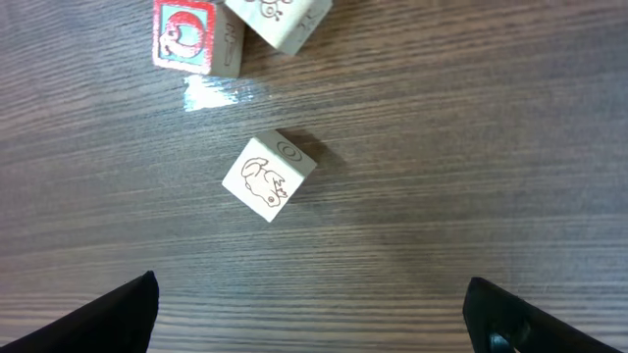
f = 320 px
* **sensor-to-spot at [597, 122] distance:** 0.14m
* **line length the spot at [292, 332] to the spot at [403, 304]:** 0.07m
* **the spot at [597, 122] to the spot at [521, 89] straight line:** 0.04m
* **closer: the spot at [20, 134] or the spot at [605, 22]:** the spot at [605, 22]
